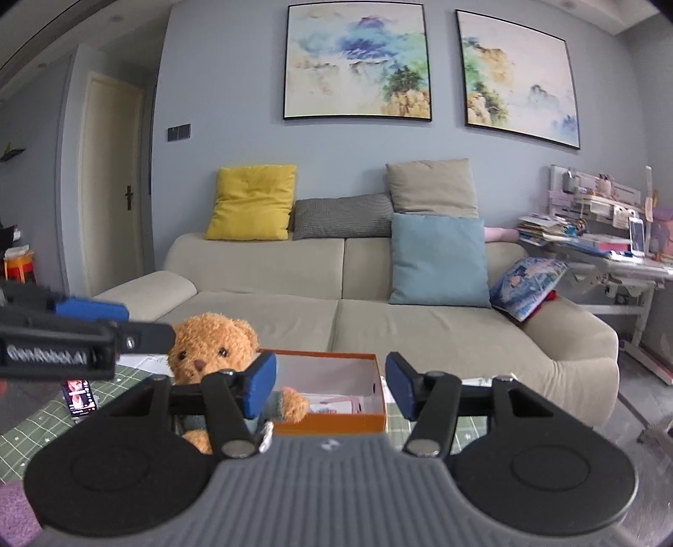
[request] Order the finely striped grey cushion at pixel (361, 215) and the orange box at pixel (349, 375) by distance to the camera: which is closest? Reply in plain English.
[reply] The orange box, I think.
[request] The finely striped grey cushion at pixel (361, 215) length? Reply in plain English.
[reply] It comes to about 0.47 m.
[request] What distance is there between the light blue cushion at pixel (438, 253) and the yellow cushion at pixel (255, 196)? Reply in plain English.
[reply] ~0.91 m
